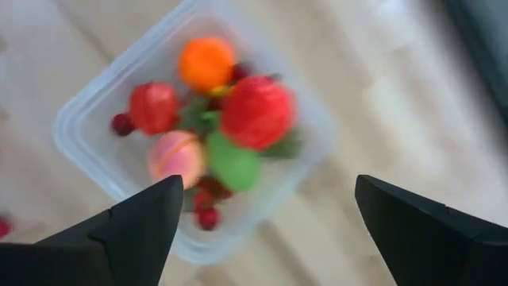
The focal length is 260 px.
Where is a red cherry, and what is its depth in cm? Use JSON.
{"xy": [122, 126], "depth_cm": 24.0}
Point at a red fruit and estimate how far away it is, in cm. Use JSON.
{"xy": [258, 116], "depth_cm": 19.4}
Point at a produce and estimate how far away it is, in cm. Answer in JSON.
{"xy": [177, 154], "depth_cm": 22.4}
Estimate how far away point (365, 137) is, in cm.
30.8
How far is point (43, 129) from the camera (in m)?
0.24
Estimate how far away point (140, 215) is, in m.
0.07
